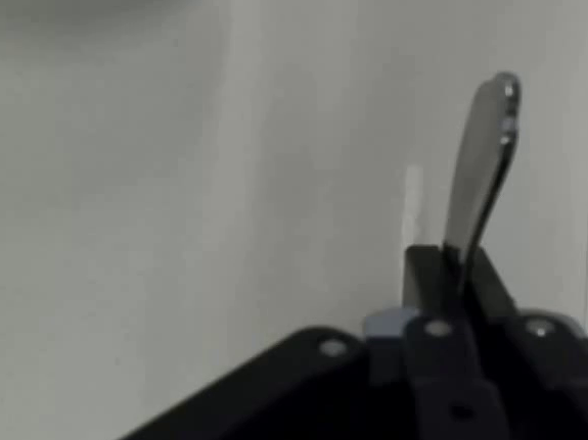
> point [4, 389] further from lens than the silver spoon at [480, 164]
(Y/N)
Y
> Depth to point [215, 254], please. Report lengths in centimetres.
24.8 centimetres
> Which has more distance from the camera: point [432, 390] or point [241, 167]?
Point [241, 167]
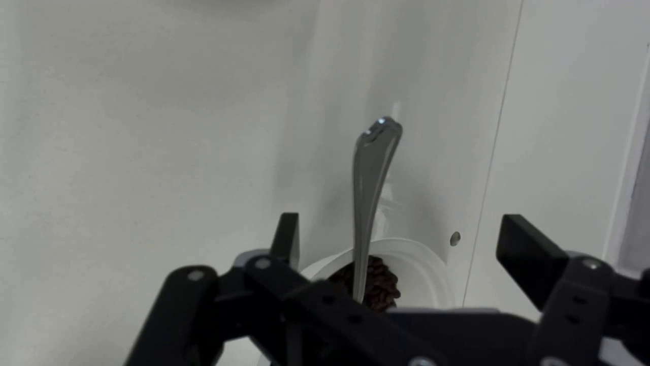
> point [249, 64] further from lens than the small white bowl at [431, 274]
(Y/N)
N
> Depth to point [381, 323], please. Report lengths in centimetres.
8.2 centimetres
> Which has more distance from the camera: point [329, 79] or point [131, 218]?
Point [329, 79]
